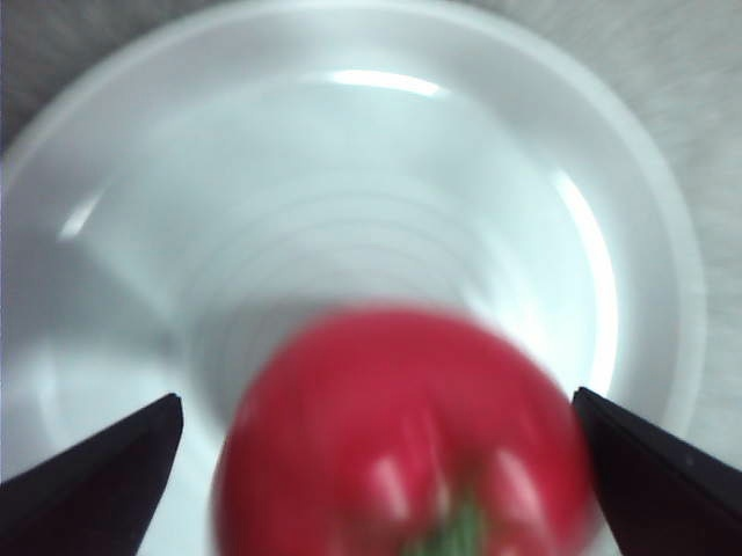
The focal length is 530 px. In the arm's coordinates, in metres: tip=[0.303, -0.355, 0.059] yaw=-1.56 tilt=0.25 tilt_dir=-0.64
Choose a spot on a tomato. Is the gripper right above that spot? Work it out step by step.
Tomato: pixel (406, 440)
Spot straight below the gripper: (383, 405)
Gap right in the image ≈ 0.001 m
Gap up in the image ≈ 0.001 m
Image right, in the arm's axes = (cos(yaw), sin(yaw)) = (cos(-1.56), sin(-1.56)) = (0.011, -1.000)
Image up, in the arm's axes = (-sin(yaw), cos(yaw)) = (1.000, 0.011)
Move = gap right × image right + gap up × image up = 0.001 × (0.011, -1.000) + 0.001 × (1.000, 0.011) = (0.001, -0.001) m
New position = tip + move = (0.303, -0.355) + (0.001, -0.001) = (0.304, -0.356) m
Distance to move = √(0.001² + (-0.001)²) = 0.001 m
Lined up (within 0.02 m)? 0.001 < 0.02, so yes
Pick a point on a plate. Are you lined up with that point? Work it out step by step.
Plate: pixel (349, 174)
Spot straight below the gripper: (383, 405)
Gap right in the image ≈ -0.005 m
Gap up in the image ≈ 0.054 m
Image right, in the arm's axes = (cos(yaw), sin(yaw)) = (cos(-1.56), sin(-1.56)) = (0.011, -1.000)
Image up, in the arm's axes = (-sin(yaw), cos(yaw)) = (1.000, 0.011)
Move = gap right × image right + gap up × image up = -0.005 × (0.011, -1.000) + 0.054 × (1.000, 0.011) = (0.054, 0.006) m
New position = tip + move = (0.303, -0.355) + (0.054, 0.006) = (0.357, -0.349) m
Distance to move = √(0.054² + 0.006²) = 0.054 m
Lined up (within 0.02 m)? 0.054 ≥ 0.02, so no
